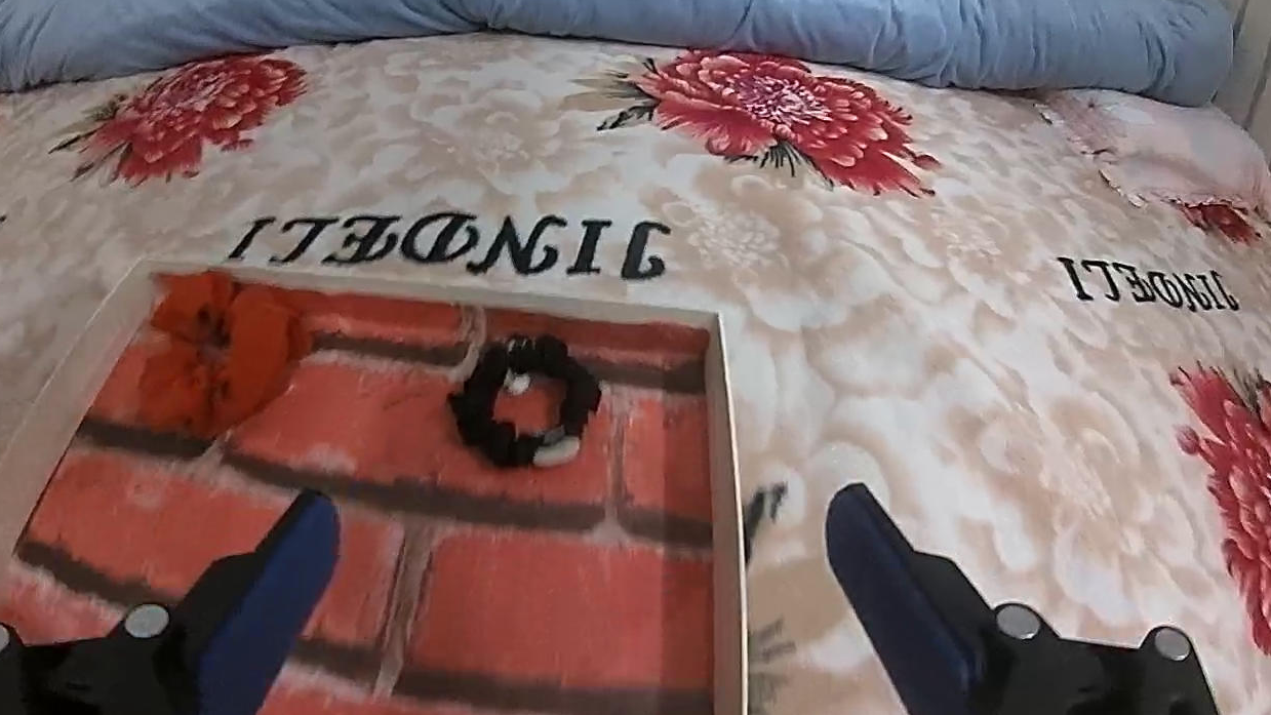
> Is the black scrunchie near 540,355 under 3 inches across?
(A) No
(B) Yes
(B) Yes
> Across the image, toward the black scrunchie near 540,355, which way does the orange scrunchie near 232,336 need to go? Left or right?
(A) left
(B) right
(B) right
